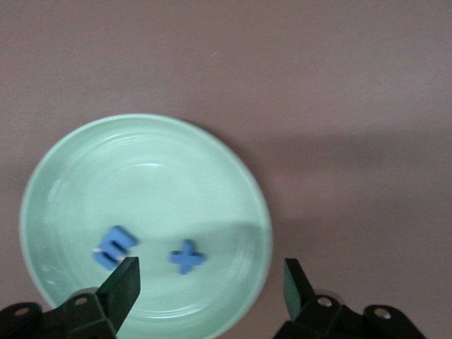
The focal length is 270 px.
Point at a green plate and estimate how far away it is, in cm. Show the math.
Position in the image: (141, 169)
Edge pixels: (19, 226), (270, 226)
Size in the image = 270 - 19 = 251 px
Physical size ≈ 20.0 cm
Depth = focal length × physical size / size in the image = 270 × 20.0 / 251 = 21.5 cm
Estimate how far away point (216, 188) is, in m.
0.23
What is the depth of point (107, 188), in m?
0.23
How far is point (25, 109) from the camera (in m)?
0.23
